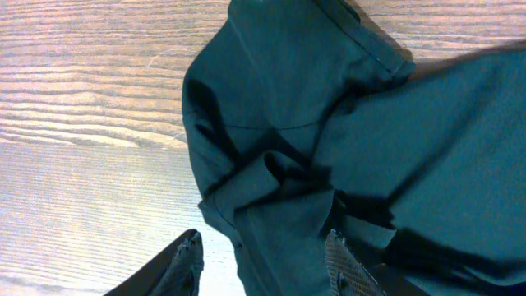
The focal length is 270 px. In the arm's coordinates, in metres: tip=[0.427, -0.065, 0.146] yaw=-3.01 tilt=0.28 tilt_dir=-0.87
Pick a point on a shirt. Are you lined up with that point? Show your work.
Shirt: pixel (329, 122)
Spot straight below the gripper: (289, 150)
Gap right in the image ≈ 0.033 m
Gap up in the image ≈ 0.027 m
Image right, in the arm's axes = (cos(yaw), sin(yaw)) = (cos(-3.01), sin(-3.01)) = (-0.991, -0.131)
Image up, in the arm's axes = (-sin(yaw), cos(yaw)) = (0.131, -0.991)
Move = gap right * image right + gap up * image up = 0.033 * (-0.991, -0.131) + 0.027 * (0.131, -0.991) = (-0.029, -0.031) m
Target = tip + move = (0.427, -0.065) + (-0.029, -0.031) = (0.398, -0.096) m
Length of the move = sqrt((-0.029)^2 + (-0.031)^2) = 0.042 m
Lined up (within 0.02 m)? 0.042 >= 0.02, so no
